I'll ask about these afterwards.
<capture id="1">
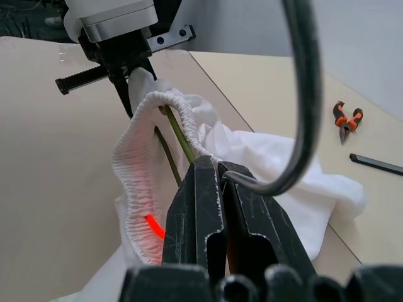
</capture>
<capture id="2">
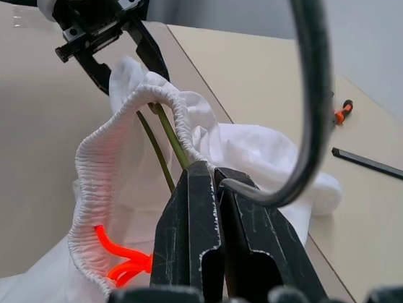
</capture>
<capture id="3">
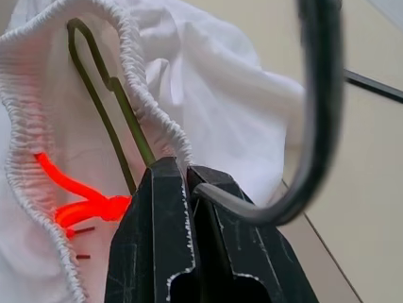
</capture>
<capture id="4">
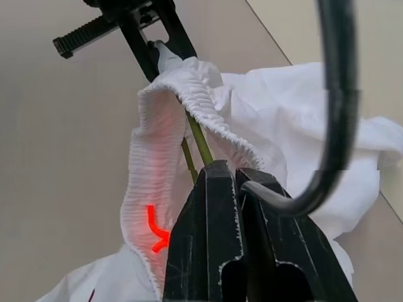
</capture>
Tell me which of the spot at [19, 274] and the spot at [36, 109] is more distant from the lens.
the spot at [36, 109]
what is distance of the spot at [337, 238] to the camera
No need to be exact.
0.31 m
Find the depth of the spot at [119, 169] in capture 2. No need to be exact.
0.14 m
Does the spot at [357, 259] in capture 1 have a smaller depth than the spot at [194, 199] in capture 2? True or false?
false
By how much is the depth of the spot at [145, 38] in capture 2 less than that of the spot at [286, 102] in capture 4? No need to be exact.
0.05 m
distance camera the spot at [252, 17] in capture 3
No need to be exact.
0.49 m
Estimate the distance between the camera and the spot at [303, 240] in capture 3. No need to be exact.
0.28 m
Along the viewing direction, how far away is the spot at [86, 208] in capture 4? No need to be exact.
0.28 m
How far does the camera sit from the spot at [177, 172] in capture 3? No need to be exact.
0.08 m
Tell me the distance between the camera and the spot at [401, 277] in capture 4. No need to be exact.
0.31 m
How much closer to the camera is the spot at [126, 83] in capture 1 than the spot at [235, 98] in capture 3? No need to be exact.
0.06 m
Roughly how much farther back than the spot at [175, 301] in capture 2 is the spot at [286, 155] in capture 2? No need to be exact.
0.27 m
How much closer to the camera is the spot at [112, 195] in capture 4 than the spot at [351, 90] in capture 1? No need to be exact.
0.38 m
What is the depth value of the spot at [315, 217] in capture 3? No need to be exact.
0.30 m
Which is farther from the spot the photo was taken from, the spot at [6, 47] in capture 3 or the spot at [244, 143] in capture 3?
the spot at [244, 143] in capture 3
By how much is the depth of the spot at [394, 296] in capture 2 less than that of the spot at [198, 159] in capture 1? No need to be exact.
0.04 m
